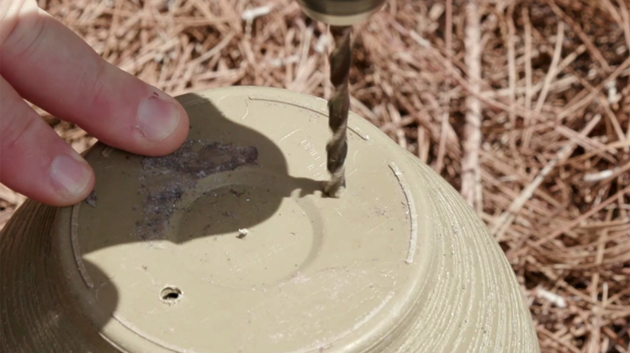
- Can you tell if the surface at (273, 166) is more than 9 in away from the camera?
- yes
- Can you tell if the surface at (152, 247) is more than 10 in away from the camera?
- yes
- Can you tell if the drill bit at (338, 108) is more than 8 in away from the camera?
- yes
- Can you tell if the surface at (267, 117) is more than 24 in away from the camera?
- no
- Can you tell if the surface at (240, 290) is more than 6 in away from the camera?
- yes
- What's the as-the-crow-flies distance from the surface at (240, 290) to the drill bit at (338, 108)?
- Around 6.2 cm, point to point.
